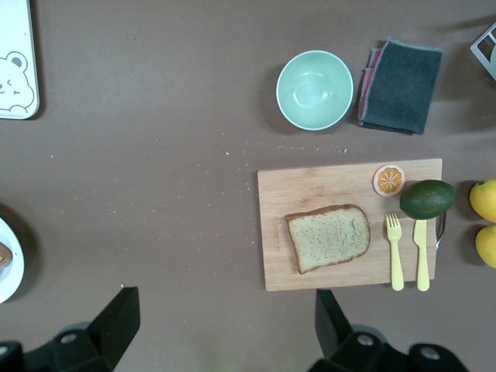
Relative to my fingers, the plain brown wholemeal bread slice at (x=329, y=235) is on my right.
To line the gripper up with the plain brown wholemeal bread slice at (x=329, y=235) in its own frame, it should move 15.9 centimetres right and 7.3 centimetres down.
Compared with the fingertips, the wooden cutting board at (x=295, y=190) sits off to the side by 9.7 centimetres right.
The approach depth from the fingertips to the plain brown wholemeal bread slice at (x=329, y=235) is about 37.4 centimetres.
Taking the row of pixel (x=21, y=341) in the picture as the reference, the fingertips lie above it.
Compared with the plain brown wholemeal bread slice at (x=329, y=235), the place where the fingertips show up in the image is lower.
